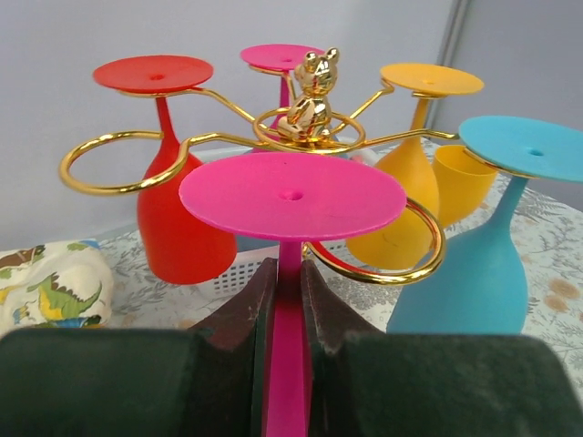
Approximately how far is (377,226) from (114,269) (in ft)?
1.625

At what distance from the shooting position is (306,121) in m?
0.204

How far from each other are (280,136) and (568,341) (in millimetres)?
462

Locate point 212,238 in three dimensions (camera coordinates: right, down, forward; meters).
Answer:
(-0.067, 0.012, 0.293)

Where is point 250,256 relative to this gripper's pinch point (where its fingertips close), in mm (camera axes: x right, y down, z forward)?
(-44, 18, 248)

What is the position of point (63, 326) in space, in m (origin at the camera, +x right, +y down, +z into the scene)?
(-0.256, 0.115, 0.389)

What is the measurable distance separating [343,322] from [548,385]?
0.053m

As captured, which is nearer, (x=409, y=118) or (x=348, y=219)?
(x=348, y=219)

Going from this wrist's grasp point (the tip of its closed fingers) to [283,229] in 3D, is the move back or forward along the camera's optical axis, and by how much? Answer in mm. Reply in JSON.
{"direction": "back", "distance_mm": 44}

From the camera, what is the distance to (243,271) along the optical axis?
42.4 cm

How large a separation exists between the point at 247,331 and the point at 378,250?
25.9 cm

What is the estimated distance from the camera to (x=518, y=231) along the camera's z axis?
61.5 centimetres

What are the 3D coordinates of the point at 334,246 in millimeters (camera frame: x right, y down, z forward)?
(59, 33, 511)

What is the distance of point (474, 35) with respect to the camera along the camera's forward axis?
0.782 m

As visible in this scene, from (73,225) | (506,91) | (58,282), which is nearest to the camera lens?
(58,282)

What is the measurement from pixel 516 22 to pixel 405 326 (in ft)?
2.525

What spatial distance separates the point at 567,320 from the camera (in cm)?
46.6

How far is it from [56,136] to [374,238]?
44.2 centimetres

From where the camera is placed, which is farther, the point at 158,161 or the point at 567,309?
the point at 567,309

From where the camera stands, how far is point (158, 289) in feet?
1.587

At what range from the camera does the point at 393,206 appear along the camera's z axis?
115 millimetres

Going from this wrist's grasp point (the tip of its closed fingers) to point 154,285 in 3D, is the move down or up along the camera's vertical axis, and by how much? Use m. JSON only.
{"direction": "down", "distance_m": 0.067}

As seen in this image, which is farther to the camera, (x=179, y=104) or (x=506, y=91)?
(x=506, y=91)

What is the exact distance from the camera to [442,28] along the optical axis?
798 millimetres

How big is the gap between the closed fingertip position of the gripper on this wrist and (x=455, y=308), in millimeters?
117

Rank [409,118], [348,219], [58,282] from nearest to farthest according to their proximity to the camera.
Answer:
[348,219] → [58,282] → [409,118]

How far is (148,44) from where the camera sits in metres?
0.477
